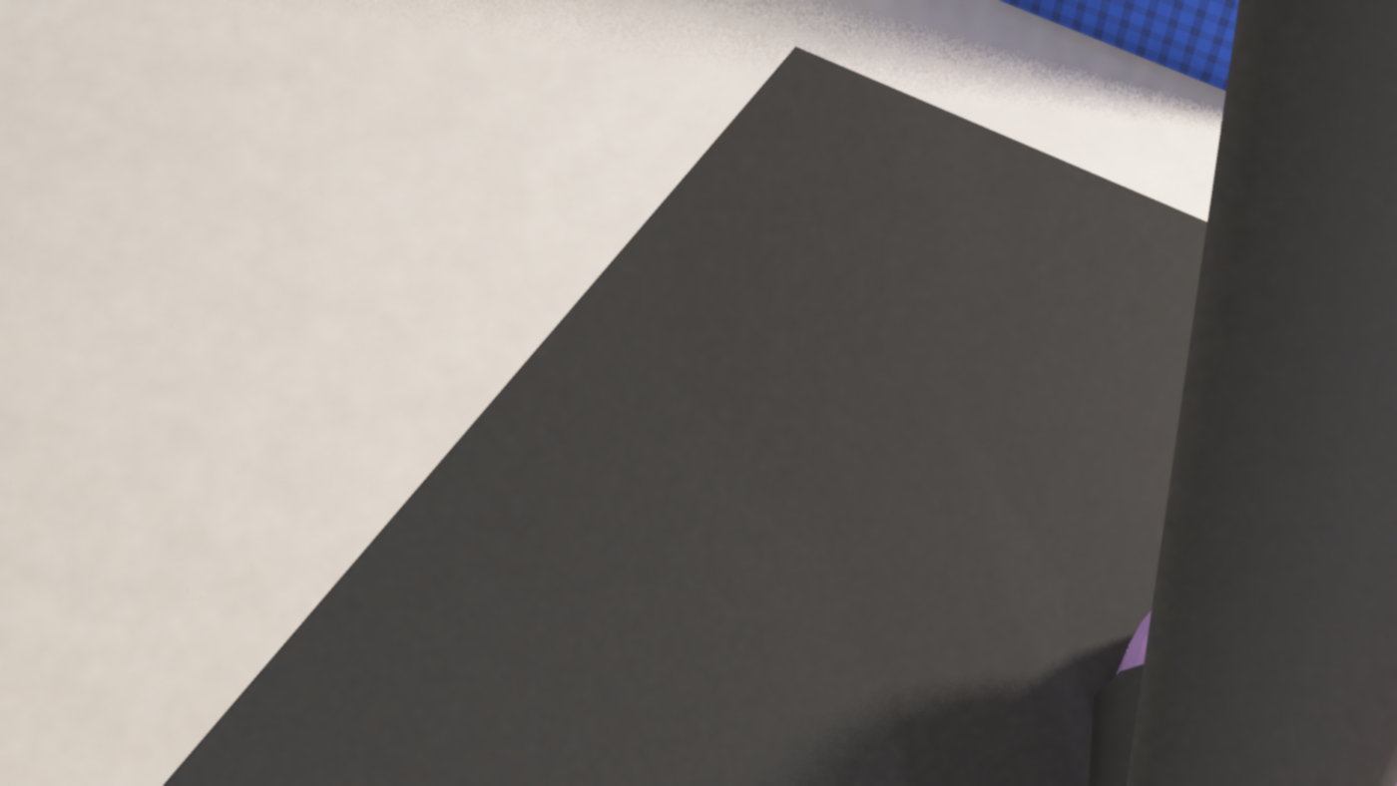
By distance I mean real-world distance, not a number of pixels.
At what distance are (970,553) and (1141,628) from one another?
0.08 metres

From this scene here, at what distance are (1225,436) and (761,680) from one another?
405 mm

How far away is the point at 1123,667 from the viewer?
0.62 meters

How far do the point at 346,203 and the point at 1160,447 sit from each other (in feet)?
3.67

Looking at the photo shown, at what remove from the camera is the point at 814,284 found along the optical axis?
0.77 meters

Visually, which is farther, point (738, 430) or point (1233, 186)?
point (738, 430)

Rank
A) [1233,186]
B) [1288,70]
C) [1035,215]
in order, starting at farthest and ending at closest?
[1035,215] > [1233,186] > [1288,70]

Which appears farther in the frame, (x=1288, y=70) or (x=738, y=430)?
(x=738, y=430)

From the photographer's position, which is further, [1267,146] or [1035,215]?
[1035,215]

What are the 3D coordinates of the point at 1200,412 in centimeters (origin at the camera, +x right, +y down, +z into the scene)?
(7.8, 0.3, 27.1)

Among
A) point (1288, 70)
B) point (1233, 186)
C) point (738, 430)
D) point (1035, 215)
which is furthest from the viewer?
point (1035, 215)

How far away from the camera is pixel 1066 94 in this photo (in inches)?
69.52

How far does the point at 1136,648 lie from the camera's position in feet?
2.05

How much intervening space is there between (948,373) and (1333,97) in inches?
21.13

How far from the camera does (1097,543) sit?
0.69 m

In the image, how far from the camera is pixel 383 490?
4.876 feet

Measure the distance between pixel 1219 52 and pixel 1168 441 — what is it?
112.6 centimetres

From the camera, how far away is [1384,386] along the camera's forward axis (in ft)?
0.76

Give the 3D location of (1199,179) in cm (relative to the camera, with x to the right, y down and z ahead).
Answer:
(48.9, -20.9, 169.8)

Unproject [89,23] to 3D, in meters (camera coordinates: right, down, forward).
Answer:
(-0.640, -0.388, 1.827)

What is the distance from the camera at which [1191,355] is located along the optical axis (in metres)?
0.27

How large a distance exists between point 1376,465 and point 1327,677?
0.06 meters

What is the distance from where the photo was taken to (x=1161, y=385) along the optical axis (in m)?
0.73
